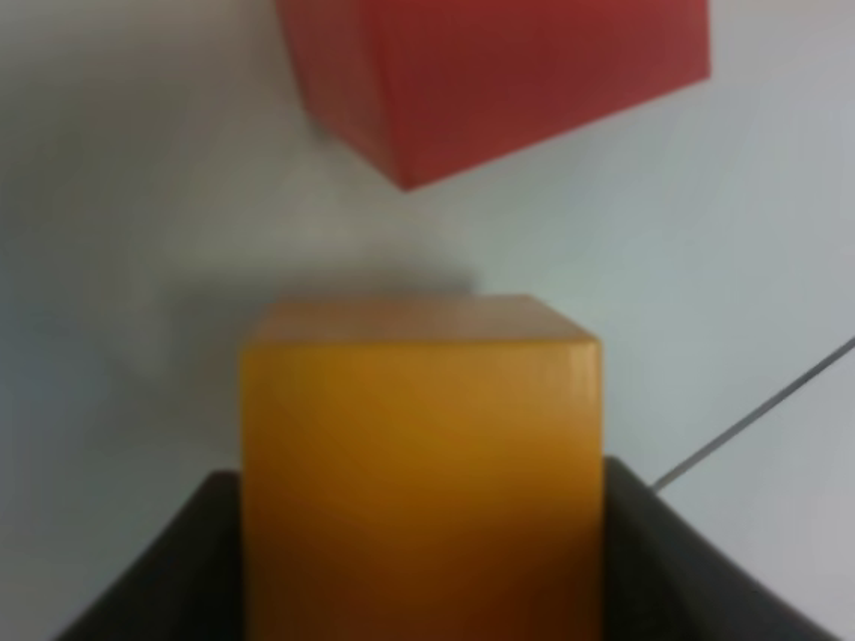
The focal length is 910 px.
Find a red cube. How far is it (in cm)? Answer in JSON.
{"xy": [493, 23], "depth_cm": 9.6}
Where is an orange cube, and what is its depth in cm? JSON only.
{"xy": [421, 462], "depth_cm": 10.3}
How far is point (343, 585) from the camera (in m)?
0.104
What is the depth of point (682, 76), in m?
0.105
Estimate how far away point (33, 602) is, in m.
0.147
